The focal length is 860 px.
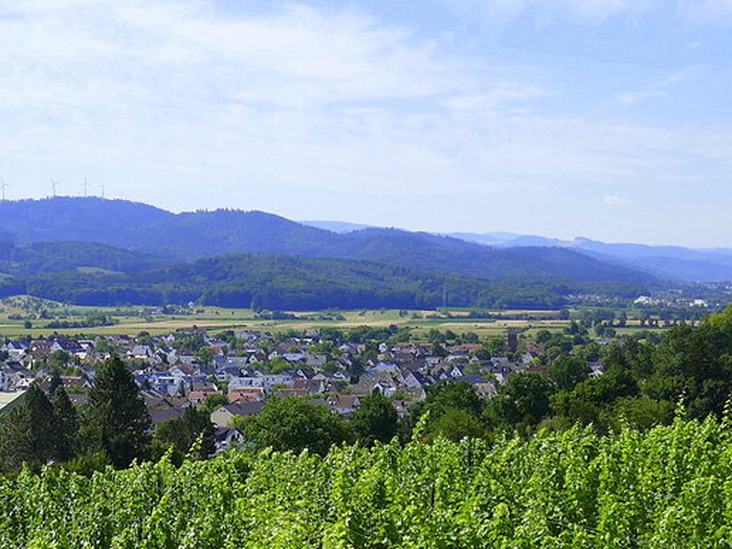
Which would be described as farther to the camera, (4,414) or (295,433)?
(4,414)

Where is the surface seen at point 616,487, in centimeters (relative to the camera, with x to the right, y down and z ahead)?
(508, 434, 1718)

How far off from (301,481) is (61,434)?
48.4 meters

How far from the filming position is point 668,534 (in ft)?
40.4

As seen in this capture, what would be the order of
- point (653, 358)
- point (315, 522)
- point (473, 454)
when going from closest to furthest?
point (315, 522) < point (473, 454) < point (653, 358)

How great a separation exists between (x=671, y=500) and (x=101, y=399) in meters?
49.1

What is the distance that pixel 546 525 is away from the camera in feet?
42.1

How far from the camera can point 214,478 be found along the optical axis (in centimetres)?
1967

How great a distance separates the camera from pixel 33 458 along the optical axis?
60697mm

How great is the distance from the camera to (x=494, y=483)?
16.4 m

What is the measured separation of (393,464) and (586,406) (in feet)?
131

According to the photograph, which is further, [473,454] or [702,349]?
[702,349]

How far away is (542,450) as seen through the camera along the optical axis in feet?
72.2

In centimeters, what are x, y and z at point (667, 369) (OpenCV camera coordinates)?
(2353, 754, 6617)

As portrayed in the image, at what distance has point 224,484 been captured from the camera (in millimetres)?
19631

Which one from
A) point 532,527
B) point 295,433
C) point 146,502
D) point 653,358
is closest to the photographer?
point 532,527

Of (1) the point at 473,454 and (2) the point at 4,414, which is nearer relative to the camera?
(1) the point at 473,454

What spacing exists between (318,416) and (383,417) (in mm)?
5811

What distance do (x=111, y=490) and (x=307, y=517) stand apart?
27.6 ft

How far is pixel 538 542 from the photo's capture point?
10.5 meters

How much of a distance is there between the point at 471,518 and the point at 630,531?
384 centimetres

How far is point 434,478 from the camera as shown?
64.0 ft

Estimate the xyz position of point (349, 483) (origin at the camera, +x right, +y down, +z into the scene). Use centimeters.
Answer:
(-32, 446, 1823)
